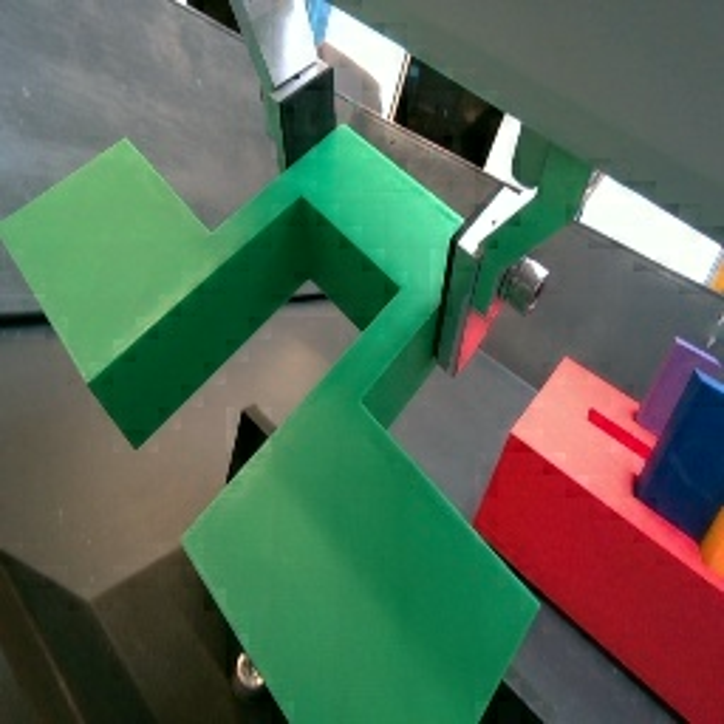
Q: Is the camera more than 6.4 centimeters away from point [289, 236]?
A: Yes
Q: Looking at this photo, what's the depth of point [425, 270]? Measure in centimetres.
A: 12.6
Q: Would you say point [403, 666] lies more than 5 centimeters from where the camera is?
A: Yes
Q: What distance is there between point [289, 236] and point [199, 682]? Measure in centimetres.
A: 10.7
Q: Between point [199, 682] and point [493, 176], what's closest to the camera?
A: point [199, 682]
